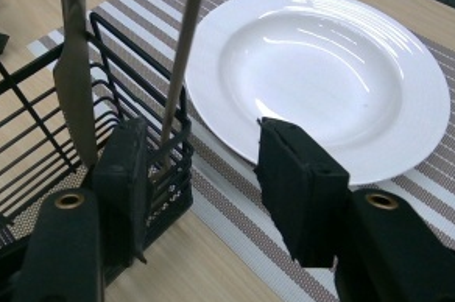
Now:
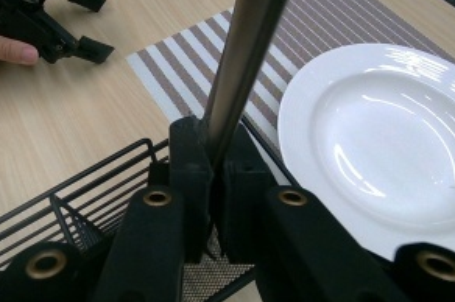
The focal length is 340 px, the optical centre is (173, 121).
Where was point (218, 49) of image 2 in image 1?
[122, 22]
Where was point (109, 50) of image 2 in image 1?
[3, 38]
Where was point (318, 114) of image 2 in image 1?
[226, 61]
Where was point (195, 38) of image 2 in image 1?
hidden
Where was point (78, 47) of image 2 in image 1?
out of view
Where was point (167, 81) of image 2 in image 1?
hidden
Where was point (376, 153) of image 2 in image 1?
[289, 88]
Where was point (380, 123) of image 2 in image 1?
[289, 61]
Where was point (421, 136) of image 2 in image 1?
[329, 65]
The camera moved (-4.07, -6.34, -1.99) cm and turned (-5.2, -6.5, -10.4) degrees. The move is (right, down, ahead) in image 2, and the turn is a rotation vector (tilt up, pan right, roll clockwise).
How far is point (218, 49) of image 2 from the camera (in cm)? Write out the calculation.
In image 1: (122, 22)
Lens distortion: small
Without the rotation = (122, 22) rotated by (5.2, 6.5, 10.4) degrees = (182, -16)
Parallax in y = -16 - 49 = -65 px
Pixels from centre = -16 - 121 = -137 px
Depth = (focal length · move down - pixels from centre · move ahead) / parallax = (340 · (-6.34) - (-137) · (-1.99)) / (-65) = (-2155.6 - 272.63) / (-65) = -2428.23 / (-65) = 37.4 cm
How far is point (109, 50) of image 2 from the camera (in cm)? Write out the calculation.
In image 1: (3, 38)
Lens distortion: small
Without the rotation = (3, 38) rotated by (5.2, 6.5, 10.4) degrees = (64, -16)
Parallax in y = -16 - 50 = -66 px
Pixels from centre = -16 - 121 = -137 px
Depth = (focal length · move down - pixels from centre · move ahead) / parallax = (340 · (-6.34) - (-137) · (-1.99)) / (-66) = (-2155.6 - 272.63) / (-66) = -2428.23 / (-66) = 36.8 cm
